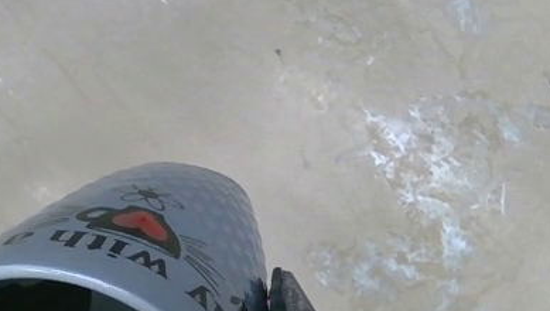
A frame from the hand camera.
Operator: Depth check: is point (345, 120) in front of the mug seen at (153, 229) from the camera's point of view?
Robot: no
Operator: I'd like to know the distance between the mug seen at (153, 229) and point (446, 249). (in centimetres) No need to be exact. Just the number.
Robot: 29
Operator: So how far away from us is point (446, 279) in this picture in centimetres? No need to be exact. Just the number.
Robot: 38
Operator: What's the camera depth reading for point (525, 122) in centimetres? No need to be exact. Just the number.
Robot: 37
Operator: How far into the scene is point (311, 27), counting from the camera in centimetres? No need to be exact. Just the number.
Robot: 35
